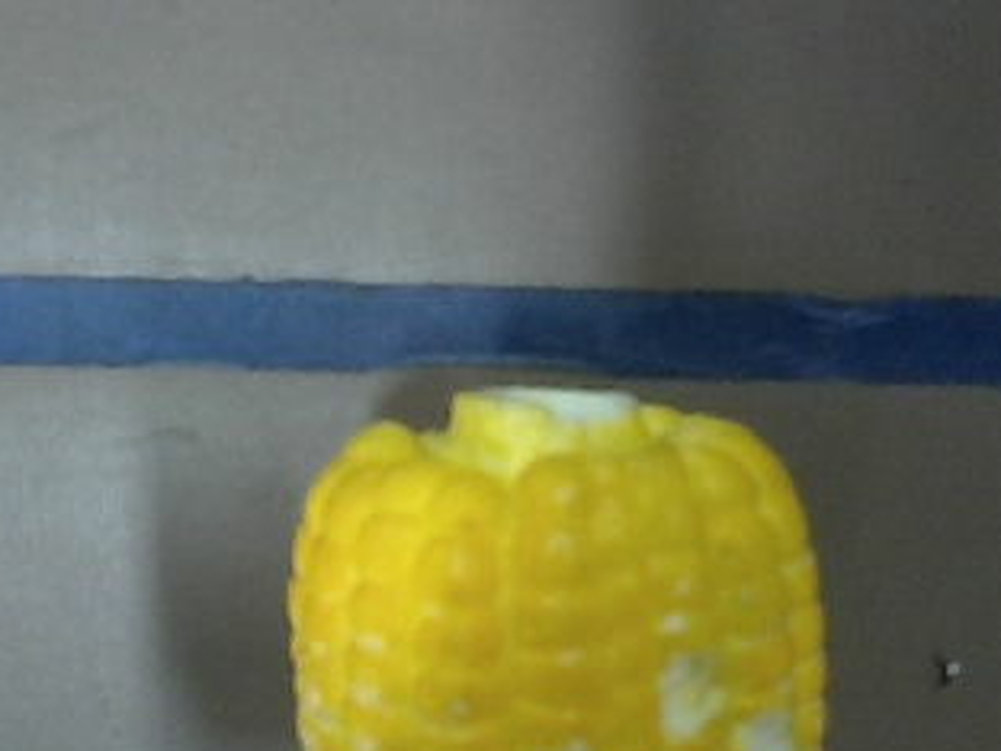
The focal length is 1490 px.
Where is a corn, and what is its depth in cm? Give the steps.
Position in the image: (556, 630)
Edges: (303, 746), (819, 746)
Span in the image = 819 - 303 = 516 px
True span ≈ 4.5 cm
Distance = focal length × true span / span in the image = 1490 × 4.5 / 516 = 13.0 cm
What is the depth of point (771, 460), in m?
0.136
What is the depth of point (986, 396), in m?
0.166
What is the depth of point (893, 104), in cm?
16.3
